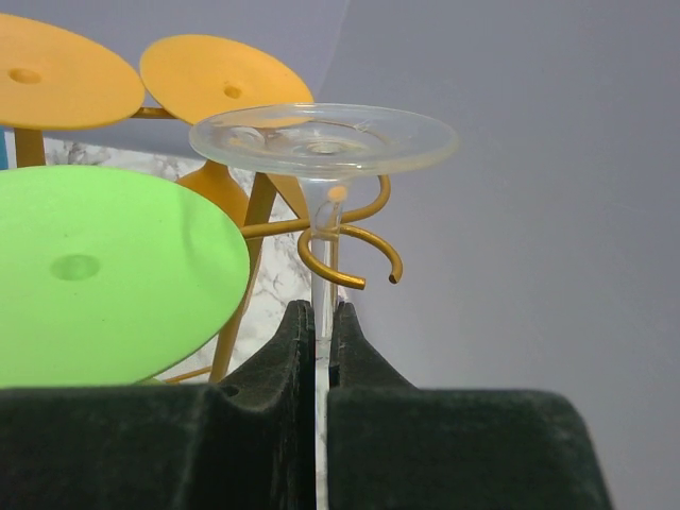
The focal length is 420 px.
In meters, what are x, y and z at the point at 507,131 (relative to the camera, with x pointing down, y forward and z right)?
(-0.108, 0.352, 0.140)

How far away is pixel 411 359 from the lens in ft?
1.523

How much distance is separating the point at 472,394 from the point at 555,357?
0.313 m

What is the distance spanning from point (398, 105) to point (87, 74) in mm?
411

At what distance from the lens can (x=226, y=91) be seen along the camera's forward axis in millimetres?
182

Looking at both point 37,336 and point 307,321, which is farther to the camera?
point 307,321

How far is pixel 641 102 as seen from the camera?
10.06 inches

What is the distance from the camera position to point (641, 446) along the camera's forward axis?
24.9 centimetres

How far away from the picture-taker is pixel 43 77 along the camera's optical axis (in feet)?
0.454

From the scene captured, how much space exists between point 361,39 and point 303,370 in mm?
616

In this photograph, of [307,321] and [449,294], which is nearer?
[307,321]

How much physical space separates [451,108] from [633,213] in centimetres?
21.5

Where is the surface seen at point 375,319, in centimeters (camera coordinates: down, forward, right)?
(7.9, 54.1, 4.2)

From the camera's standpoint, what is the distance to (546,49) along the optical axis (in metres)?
0.319

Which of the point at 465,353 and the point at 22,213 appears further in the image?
the point at 465,353

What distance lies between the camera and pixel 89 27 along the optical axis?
565 millimetres

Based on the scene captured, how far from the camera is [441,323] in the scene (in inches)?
16.55

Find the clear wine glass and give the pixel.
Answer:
[324,139]
